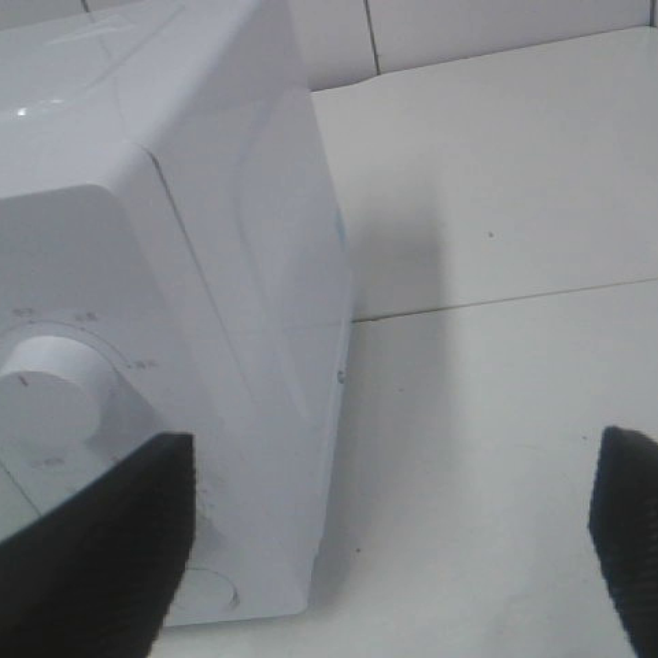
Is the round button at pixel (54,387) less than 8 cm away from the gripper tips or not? No
